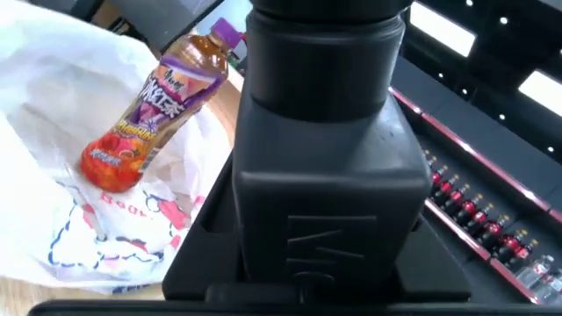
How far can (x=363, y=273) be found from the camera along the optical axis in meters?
0.07

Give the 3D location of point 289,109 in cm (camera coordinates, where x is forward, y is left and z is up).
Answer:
(6.3, -0.2, 1.1)

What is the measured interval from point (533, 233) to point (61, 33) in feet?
8.96

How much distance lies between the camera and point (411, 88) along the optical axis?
281.8cm

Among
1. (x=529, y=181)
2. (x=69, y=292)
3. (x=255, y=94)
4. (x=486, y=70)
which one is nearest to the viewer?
(x=255, y=94)

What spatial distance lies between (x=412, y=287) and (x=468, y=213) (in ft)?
8.49

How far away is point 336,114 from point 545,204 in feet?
8.60

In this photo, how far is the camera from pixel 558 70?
231.0cm

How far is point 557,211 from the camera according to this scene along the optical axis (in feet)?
6.28

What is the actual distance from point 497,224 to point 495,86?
4.023ft

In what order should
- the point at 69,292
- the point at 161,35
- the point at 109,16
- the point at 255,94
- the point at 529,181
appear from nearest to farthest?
the point at 255,94 → the point at 69,292 → the point at 161,35 → the point at 109,16 → the point at 529,181

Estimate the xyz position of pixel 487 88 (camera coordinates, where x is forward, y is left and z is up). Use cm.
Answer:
(252.0, -184.8, 62.8)

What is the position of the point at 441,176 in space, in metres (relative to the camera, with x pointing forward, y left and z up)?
(2.351, -1.331, -0.151)

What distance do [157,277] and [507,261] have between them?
2.54m

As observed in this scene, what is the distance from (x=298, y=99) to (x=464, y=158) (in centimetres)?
268.7

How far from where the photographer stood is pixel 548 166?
218.9cm

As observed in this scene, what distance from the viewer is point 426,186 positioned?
54 millimetres

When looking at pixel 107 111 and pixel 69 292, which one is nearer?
pixel 69 292

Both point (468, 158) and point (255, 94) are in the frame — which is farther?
point (468, 158)

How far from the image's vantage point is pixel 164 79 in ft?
0.92

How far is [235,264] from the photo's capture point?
0.07 metres

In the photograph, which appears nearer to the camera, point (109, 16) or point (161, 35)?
point (161, 35)

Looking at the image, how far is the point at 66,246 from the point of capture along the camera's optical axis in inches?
7.71
